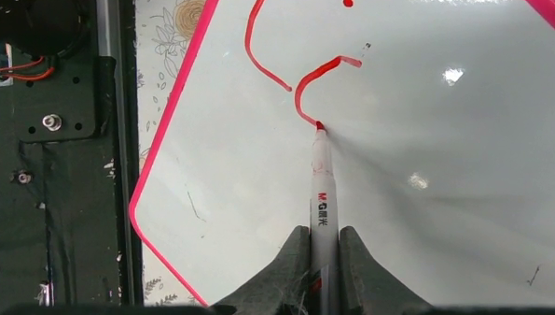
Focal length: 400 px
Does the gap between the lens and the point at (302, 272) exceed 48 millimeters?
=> yep
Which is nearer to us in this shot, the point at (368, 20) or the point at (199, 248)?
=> The closer one is the point at (368, 20).
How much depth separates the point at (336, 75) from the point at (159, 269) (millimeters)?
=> It's 190 millimeters farther away.
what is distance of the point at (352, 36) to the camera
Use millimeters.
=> That's 156 millimeters.
